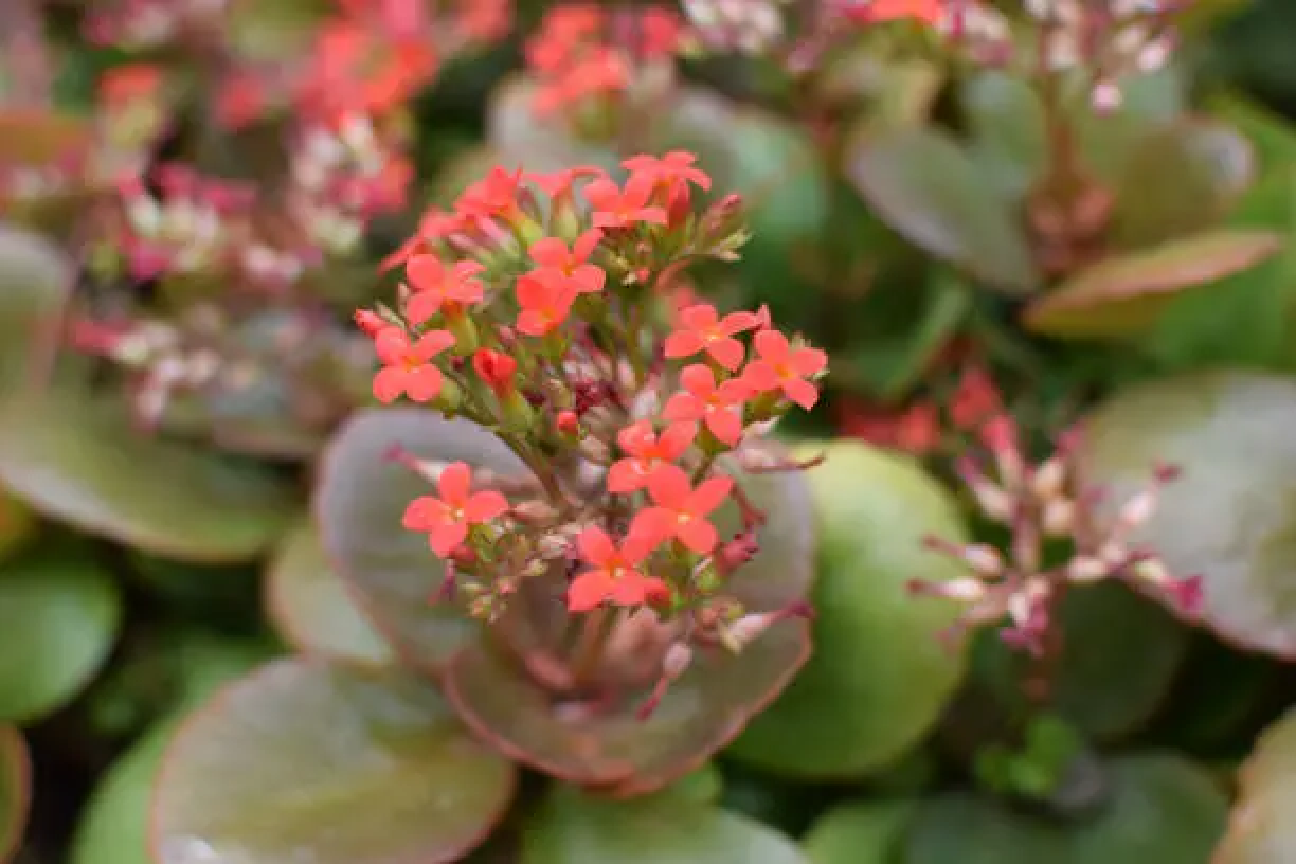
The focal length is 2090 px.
> Compared to 2.6 inches, is the unopened bud cluster seen at [1036, 526] wider?
No
> Camera distance of the red flower seen at [454, 509] (inches)?
12 inches
